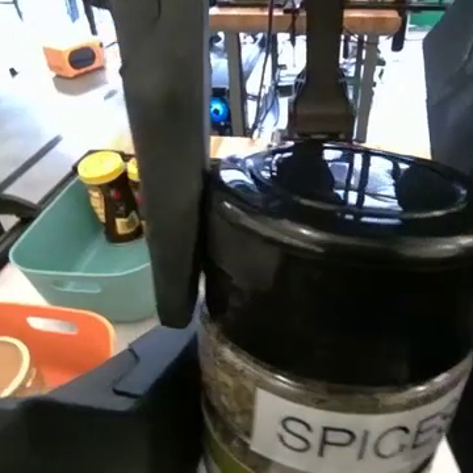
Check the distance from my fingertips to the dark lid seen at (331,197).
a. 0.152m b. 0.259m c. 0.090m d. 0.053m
d
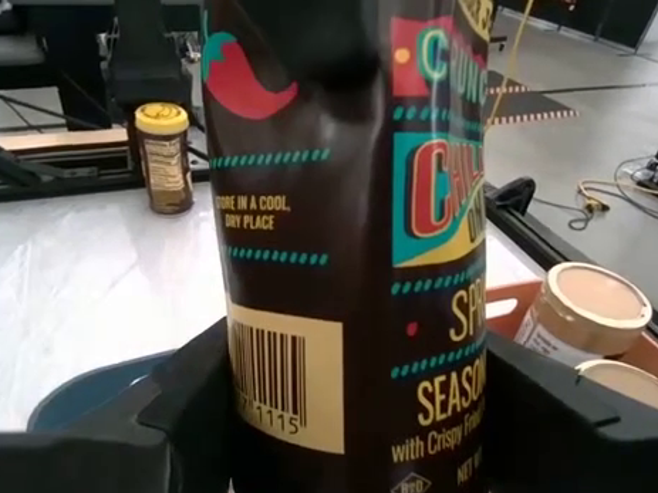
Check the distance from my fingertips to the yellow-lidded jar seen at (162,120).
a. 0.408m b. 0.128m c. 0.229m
a
